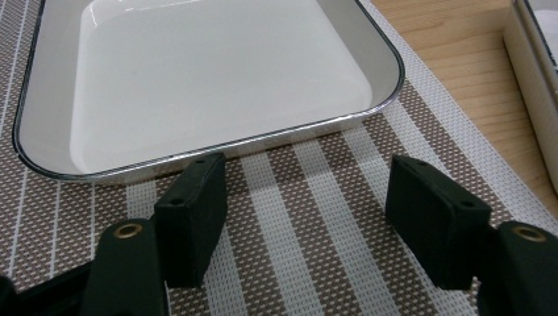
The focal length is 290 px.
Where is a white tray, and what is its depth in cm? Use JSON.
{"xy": [169, 82], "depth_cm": 13.9}
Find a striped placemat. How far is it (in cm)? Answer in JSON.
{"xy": [312, 257], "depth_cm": 9.9}
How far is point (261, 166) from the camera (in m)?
0.12
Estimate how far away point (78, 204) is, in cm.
11.0
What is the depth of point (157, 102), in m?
0.13
